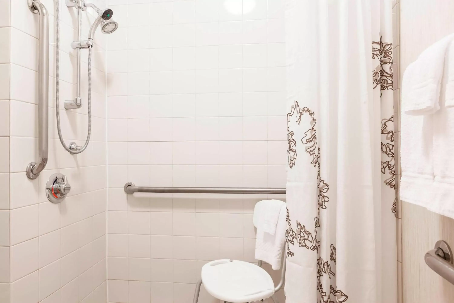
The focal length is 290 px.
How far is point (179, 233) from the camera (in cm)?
196.6
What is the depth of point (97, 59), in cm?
194.2
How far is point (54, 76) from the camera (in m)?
1.558
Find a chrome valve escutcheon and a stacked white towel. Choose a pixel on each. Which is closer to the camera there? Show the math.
Chrome valve escutcheon: at (57, 188), depth ≈ 153.0 cm
Stacked white towel: at (270, 230), depth ≈ 169.5 cm
Comparison: 153.0 < 169.5
Closer: chrome valve escutcheon
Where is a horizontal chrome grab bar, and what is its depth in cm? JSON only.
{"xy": [202, 190], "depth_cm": 187.7}
